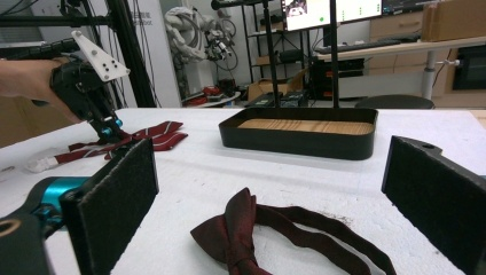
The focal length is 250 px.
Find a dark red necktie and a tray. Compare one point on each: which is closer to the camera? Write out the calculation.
Dark red necktie: pixel (221, 235), depth ≈ 15.8 cm
Tray: pixel (342, 134), depth ≈ 26.0 cm
Depths: 15.8 < 26.0
Closer to the camera: dark red necktie
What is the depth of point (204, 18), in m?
3.104
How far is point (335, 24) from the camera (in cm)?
31.1
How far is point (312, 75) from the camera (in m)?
2.775
